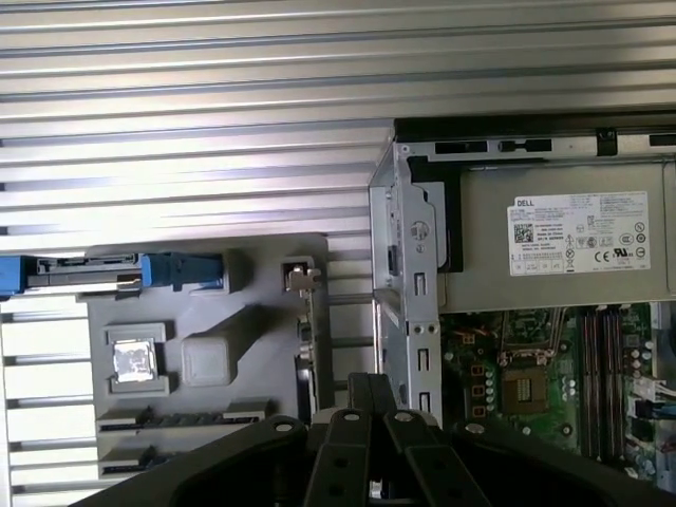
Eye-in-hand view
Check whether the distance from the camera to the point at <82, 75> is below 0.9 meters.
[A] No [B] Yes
B
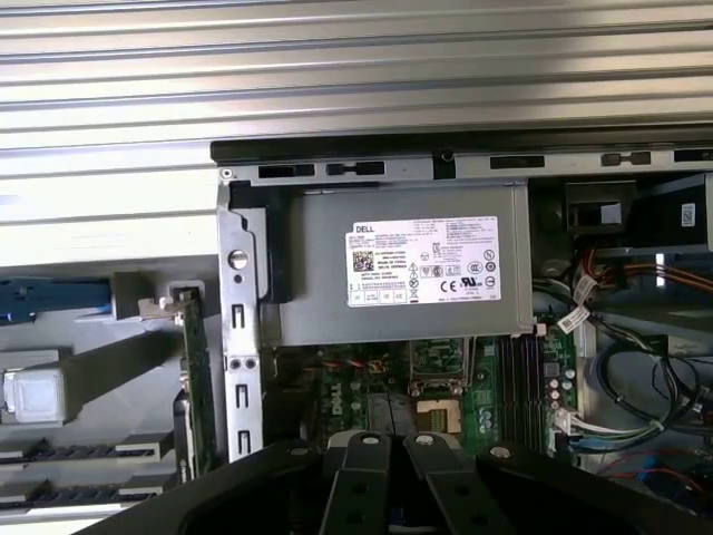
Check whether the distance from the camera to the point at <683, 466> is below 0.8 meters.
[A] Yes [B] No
A
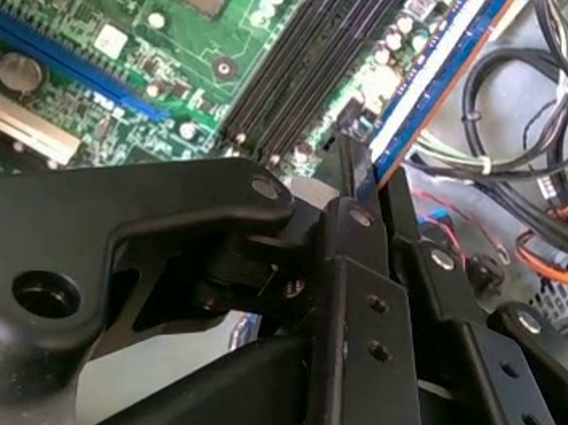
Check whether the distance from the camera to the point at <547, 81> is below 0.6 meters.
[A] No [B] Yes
B
